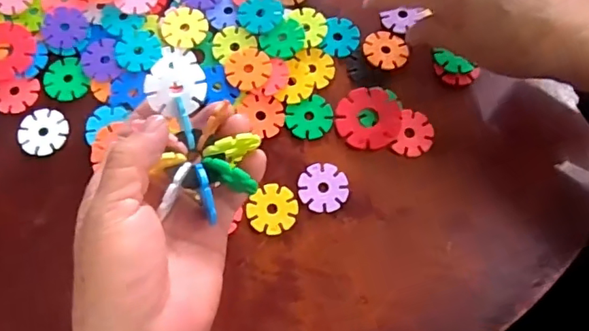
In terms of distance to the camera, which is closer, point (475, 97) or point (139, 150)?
point (139, 150)

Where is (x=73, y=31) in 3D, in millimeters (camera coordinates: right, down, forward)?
(-155, -94, 364)

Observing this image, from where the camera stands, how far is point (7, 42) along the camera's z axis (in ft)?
1.172

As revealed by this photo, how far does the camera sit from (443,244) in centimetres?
33.8

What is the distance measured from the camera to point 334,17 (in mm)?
375

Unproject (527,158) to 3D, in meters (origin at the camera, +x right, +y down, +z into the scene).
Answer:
(0.158, -0.006, 0.361)

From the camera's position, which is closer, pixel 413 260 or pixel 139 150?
pixel 139 150

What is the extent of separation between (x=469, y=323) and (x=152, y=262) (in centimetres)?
19.7

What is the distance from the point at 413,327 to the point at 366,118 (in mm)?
134

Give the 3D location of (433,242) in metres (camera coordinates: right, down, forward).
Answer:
(0.088, 0.048, 0.338)

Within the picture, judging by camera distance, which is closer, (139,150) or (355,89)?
(139,150)

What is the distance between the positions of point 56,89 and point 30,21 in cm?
5.6

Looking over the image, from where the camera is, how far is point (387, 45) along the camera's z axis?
1.220ft

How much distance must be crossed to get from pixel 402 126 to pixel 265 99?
0.094 m

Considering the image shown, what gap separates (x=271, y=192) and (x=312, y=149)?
0.134 ft

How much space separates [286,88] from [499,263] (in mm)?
175

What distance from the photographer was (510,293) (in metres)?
0.327

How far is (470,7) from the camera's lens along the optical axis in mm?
283

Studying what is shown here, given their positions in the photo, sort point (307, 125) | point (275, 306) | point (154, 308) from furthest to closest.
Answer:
point (307, 125), point (275, 306), point (154, 308)

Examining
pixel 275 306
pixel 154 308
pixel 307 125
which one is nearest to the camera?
pixel 154 308

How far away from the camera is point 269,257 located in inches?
13.01

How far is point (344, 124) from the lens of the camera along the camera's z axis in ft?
1.166

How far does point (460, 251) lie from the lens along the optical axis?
336 millimetres
